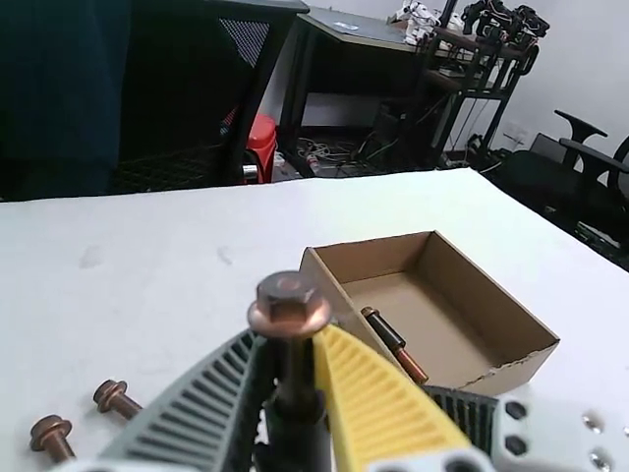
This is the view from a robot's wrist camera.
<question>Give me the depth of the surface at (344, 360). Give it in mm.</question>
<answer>104 millimeters or so.</answer>
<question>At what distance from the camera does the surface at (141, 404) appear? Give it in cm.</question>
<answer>Roughly 27.5 centimeters.</answer>
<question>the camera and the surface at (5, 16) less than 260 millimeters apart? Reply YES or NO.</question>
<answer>NO.</answer>
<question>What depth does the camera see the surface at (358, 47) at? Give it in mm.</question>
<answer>Around 2537 millimeters.</answer>
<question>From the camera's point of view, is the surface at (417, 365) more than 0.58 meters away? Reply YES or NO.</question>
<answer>NO.</answer>
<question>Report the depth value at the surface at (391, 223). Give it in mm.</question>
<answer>It's about 578 millimeters away.</answer>
